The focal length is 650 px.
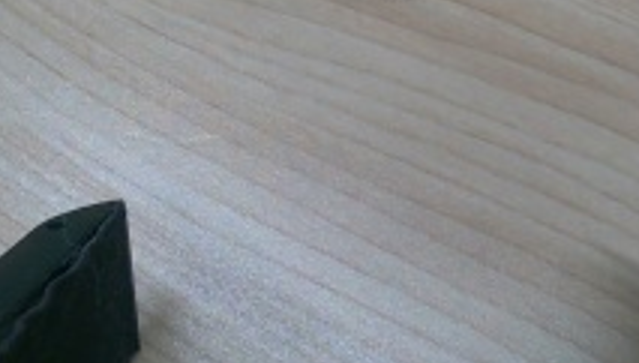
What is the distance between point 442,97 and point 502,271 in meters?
0.035

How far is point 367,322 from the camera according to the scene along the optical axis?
100mm

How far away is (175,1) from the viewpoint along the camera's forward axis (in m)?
0.136

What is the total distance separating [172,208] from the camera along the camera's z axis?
0.112 metres

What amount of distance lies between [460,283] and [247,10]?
7.0cm

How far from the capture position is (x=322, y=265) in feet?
0.346

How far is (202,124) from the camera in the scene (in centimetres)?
12.0

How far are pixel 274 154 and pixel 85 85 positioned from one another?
1.58 inches

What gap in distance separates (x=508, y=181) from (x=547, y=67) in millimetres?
27

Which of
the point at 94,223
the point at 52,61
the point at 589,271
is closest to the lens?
the point at 94,223

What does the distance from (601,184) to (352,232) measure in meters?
0.044

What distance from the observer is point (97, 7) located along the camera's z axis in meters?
0.136

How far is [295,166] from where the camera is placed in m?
0.115

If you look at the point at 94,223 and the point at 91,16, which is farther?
the point at 91,16

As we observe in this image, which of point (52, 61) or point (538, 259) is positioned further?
point (52, 61)

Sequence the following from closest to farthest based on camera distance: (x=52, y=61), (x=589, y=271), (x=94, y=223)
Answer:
(x=94, y=223) → (x=589, y=271) → (x=52, y=61)

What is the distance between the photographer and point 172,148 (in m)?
0.118

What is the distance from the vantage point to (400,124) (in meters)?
0.119

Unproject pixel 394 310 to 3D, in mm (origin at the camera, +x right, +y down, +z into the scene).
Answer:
(12, 20, 101)

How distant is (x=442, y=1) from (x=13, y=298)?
0.330 ft

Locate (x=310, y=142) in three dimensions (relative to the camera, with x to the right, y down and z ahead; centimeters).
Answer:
(-0.1, -0.7, 11.7)

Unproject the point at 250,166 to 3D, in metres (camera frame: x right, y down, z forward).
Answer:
(-0.012, -0.003, 0.115)

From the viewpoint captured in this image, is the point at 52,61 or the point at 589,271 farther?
the point at 52,61
